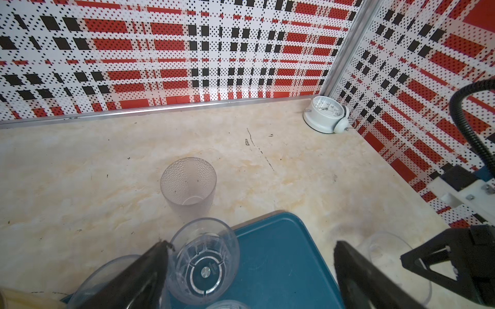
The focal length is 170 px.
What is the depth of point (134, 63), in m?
0.425
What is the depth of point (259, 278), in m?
0.274
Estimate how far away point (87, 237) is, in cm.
27.1
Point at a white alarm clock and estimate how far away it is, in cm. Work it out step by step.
Location: (325, 115)
Endpoints: (308, 106), (347, 127)
Apparent size = √((347 - 308)² + (127 - 106)²) = 44 px
Actual size ≈ 12.5 cm
Depth = focal length · actual size / apparent size = 170 · 12.5 / 44 = 48.3 cm
